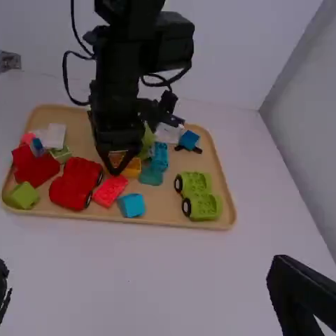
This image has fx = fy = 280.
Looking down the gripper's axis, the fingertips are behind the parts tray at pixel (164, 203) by 32.1 centimeters.
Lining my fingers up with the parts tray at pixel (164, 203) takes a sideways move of 4.4 centimeters right.
